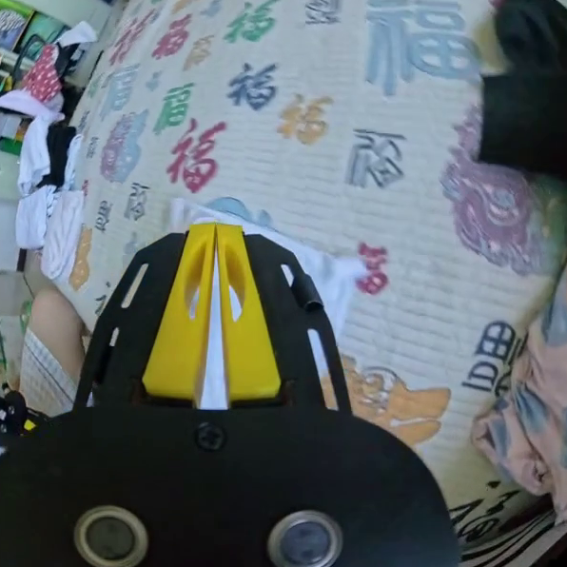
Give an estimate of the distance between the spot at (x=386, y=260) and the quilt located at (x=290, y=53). 305mm.
